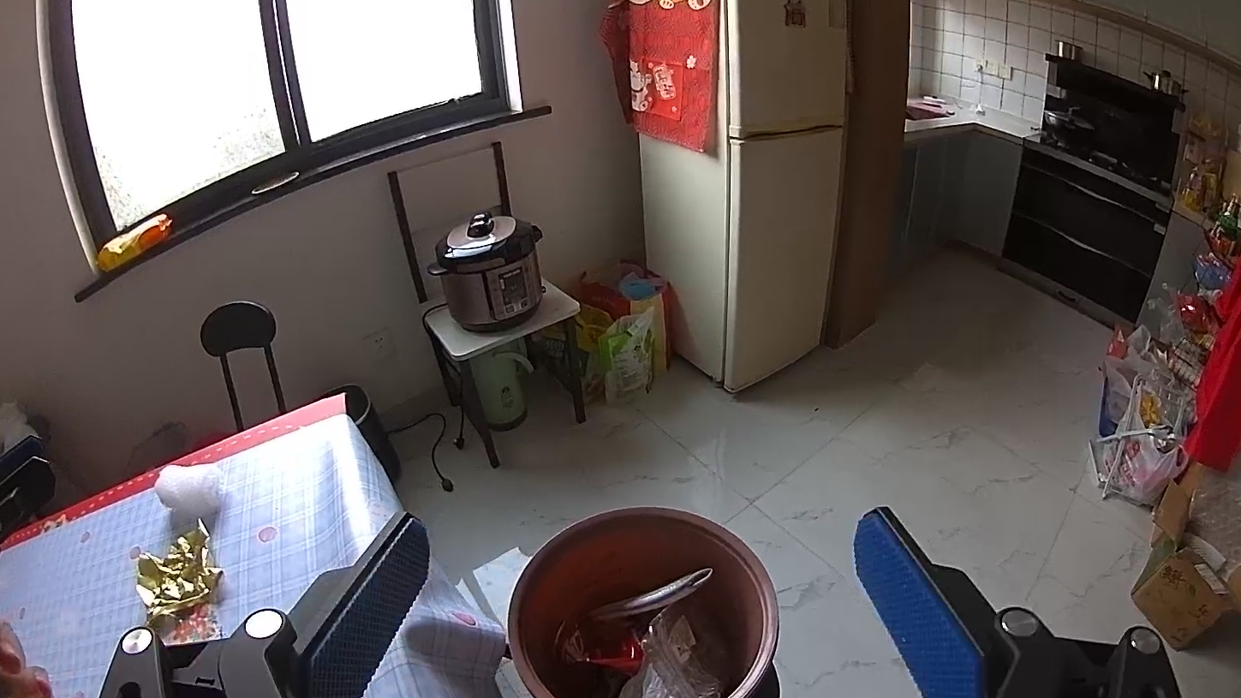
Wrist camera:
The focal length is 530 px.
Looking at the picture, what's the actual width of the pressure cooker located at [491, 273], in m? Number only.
0.292

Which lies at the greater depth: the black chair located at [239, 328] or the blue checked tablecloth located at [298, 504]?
black chair

